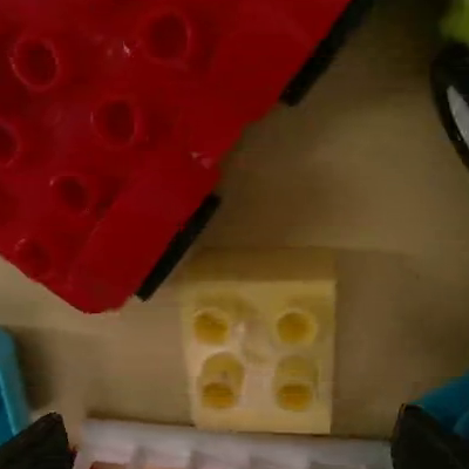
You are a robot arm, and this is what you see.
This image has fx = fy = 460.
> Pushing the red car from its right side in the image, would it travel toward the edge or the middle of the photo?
The edge.
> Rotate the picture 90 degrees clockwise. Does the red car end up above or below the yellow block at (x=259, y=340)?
Above.
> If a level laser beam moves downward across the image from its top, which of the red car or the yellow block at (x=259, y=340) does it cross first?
The red car.
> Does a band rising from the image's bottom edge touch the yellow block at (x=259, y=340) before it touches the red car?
Yes.
